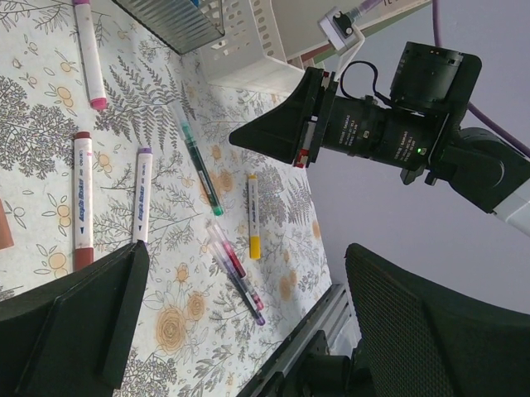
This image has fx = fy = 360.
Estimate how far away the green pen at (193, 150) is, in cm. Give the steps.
Real span ~ 14.2 cm
Edges: (173, 101), (220, 214)
Apparent span = sqrt((220 - 173)**2 + (214 - 101)**2) = 122 px
Distance = focal length * real span / apparent span = 360 * 14.2 / 122 = 41.9 cm
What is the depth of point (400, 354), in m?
0.094
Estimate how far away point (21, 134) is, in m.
0.244
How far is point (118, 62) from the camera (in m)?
0.341
